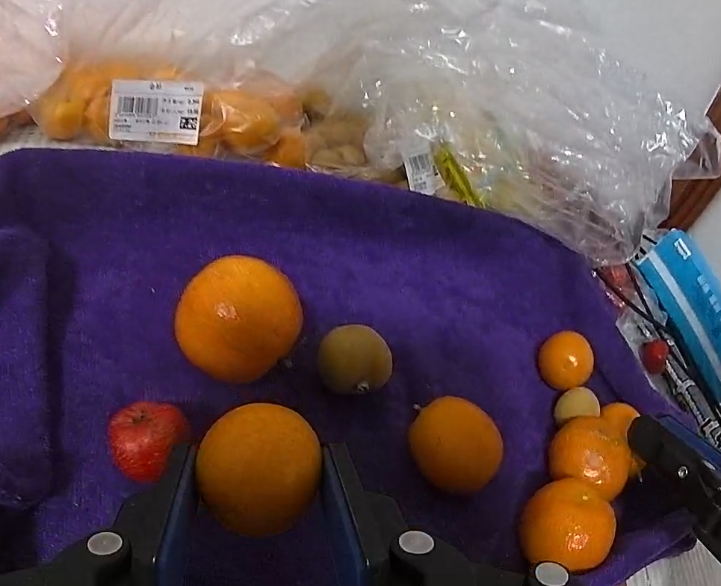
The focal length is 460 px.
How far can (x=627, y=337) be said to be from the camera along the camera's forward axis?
12.97 inches

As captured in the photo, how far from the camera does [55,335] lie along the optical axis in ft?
0.438

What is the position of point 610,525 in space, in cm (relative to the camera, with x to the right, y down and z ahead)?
(10.3, 8.4, 14.3)

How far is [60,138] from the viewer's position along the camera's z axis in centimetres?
21.8

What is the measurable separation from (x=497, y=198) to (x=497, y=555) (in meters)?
0.213

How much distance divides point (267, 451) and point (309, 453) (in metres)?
0.012

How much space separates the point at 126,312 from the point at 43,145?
149mm

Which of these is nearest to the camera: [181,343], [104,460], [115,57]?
[104,460]

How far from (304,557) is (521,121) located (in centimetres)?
24.7

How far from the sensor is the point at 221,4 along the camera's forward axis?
18.2 centimetres

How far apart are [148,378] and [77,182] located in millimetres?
93

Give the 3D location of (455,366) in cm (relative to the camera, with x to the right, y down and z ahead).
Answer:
(4.5, 3.3, 21.2)

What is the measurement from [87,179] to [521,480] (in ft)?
0.746

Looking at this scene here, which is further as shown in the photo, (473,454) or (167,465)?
(473,454)

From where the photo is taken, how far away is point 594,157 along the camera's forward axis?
0.836 ft

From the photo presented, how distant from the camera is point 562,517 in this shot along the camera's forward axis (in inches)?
5.57

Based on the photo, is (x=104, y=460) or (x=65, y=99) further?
(x=65, y=99)

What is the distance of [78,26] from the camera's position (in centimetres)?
16.0

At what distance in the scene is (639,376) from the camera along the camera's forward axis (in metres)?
0.230

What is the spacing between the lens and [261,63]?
0.742 ft

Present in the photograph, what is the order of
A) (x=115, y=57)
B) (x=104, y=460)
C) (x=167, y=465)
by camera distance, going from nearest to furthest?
1. (x=167, y=465)
2. (x=104, y=460)
3. (x=115, y=57)

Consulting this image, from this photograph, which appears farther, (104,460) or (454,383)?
(454,383)

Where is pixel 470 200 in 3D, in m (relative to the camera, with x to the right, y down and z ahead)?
(0.073, -0.060, 0.289)
